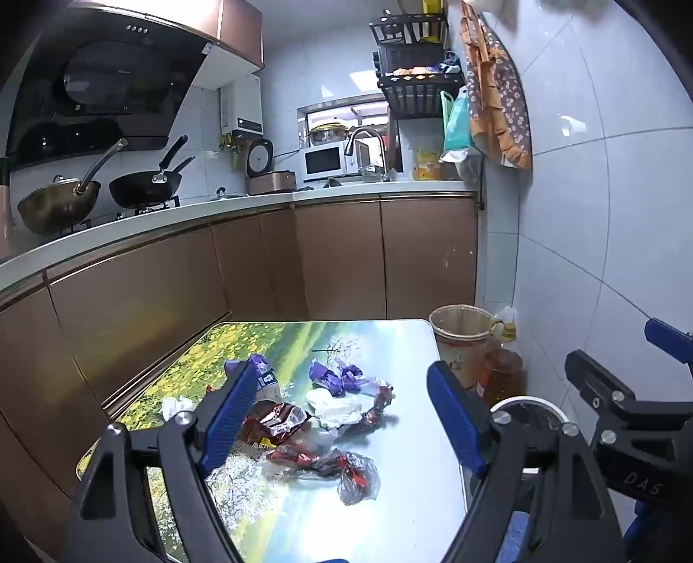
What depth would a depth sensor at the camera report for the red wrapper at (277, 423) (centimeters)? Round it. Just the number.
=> 32
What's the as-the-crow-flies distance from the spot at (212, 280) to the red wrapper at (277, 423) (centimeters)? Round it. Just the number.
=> 63
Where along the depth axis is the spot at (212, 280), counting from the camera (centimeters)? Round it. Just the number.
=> 80
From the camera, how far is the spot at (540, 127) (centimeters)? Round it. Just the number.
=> 52
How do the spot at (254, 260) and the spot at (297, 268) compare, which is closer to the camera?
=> spot at (254, 260)
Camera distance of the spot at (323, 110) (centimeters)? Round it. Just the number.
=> 168
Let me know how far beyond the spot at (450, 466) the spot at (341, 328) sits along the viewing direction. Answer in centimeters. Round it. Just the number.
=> 38
